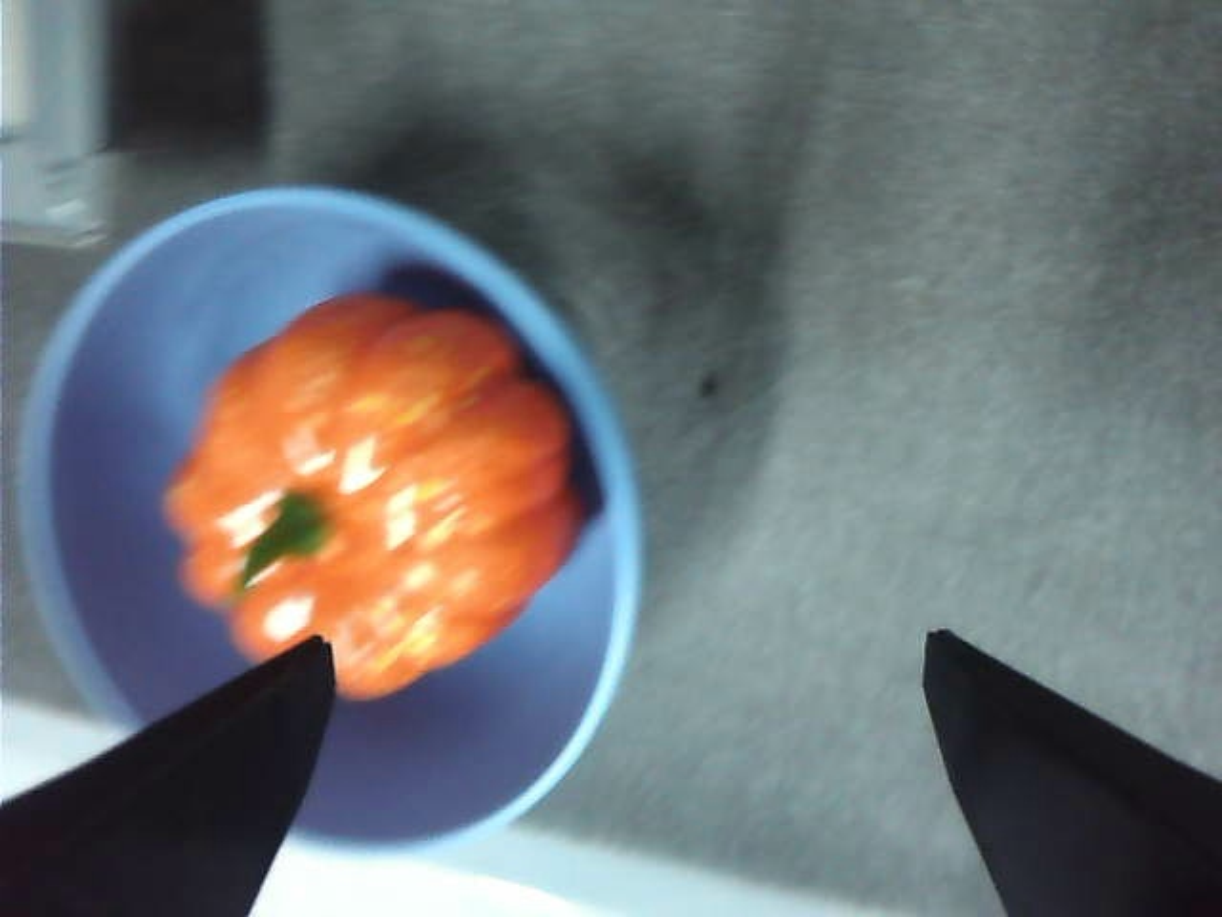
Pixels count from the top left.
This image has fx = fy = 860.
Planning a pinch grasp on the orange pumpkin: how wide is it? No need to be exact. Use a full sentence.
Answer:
Width-wise, the orange pumpkin comes in at 0.08 meters.
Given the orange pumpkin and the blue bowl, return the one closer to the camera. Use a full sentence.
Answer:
Of the orange pumpkin and the blue bowl, the camera is closer to the orange pumpkin.
